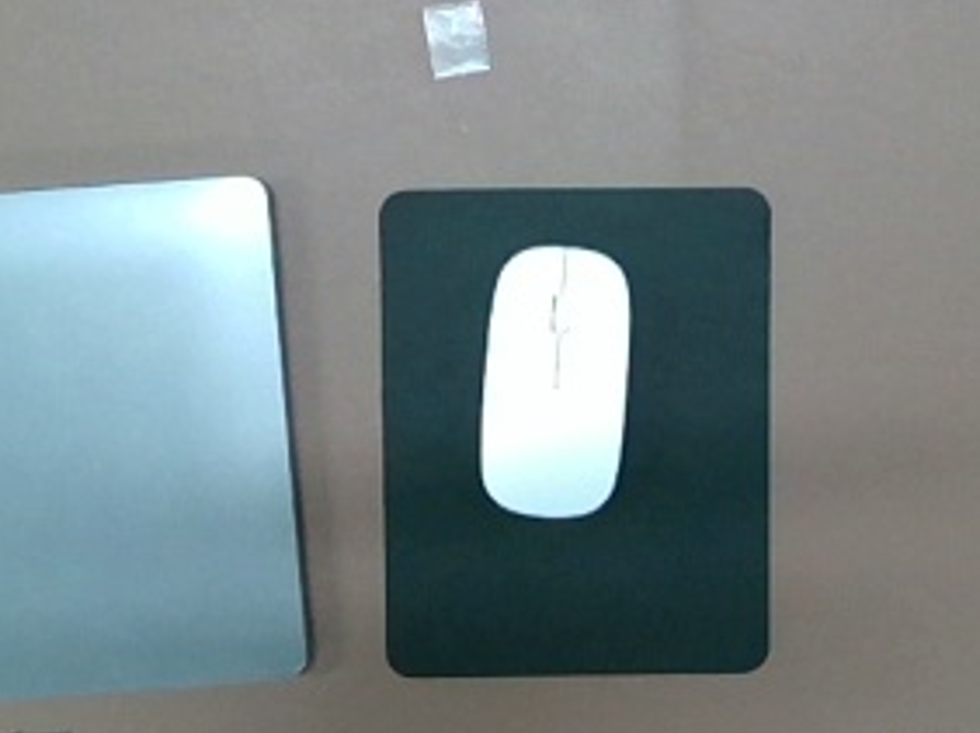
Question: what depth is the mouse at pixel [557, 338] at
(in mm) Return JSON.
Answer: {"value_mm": 547}

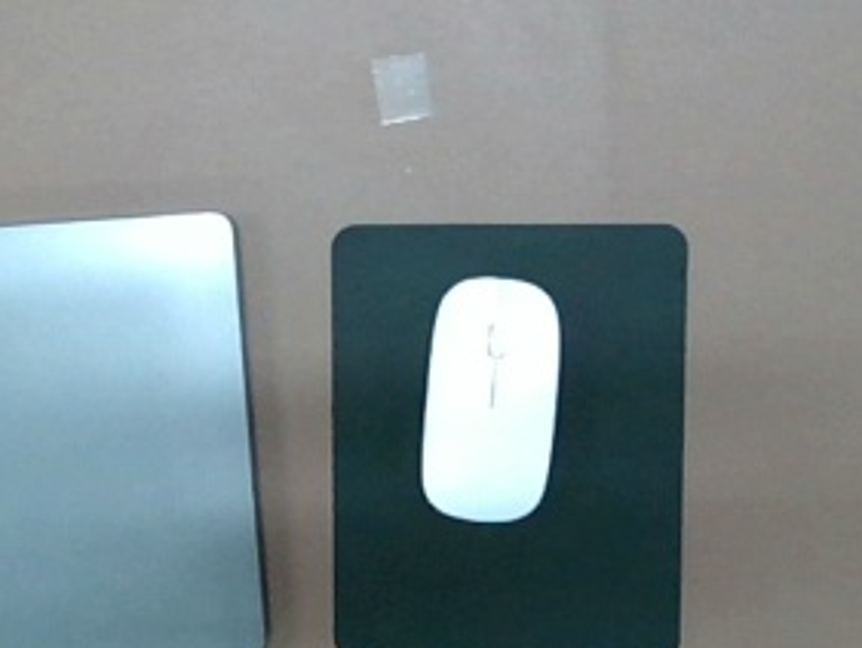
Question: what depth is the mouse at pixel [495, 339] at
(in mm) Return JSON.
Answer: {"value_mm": 532}

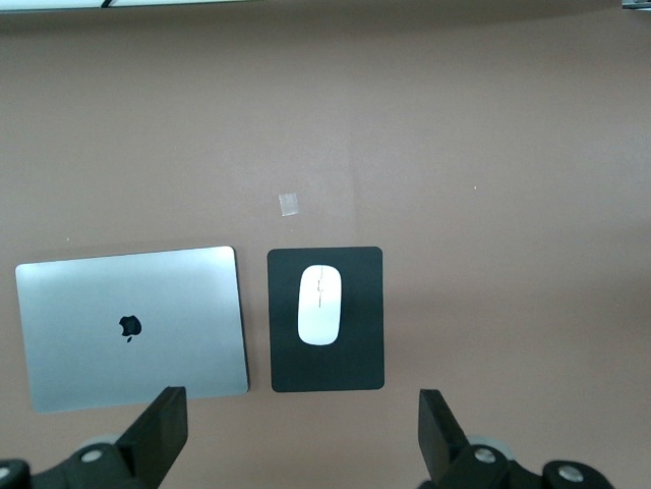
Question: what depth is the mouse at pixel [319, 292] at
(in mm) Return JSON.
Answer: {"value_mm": 542}

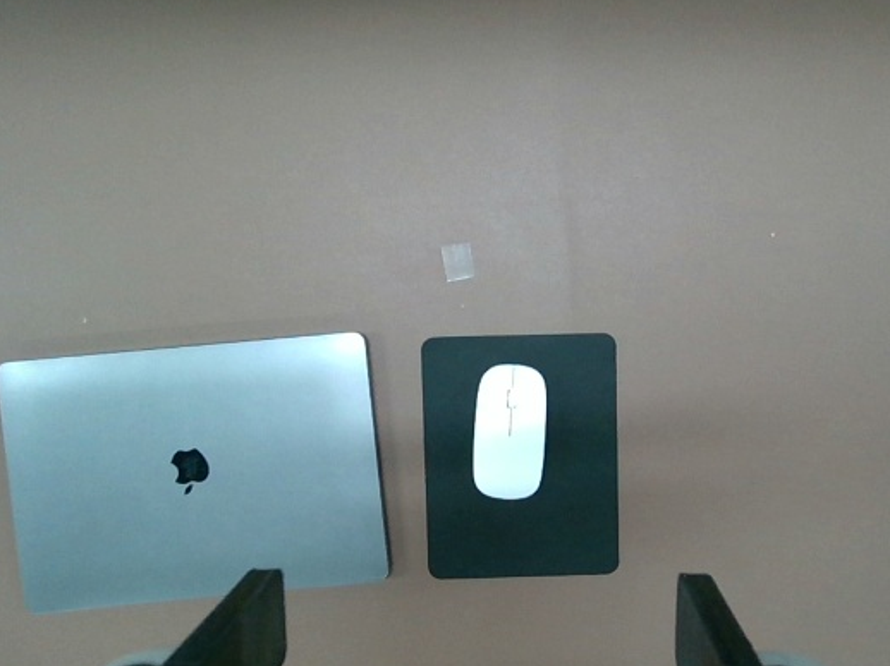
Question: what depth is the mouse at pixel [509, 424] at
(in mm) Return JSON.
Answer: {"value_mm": 541}

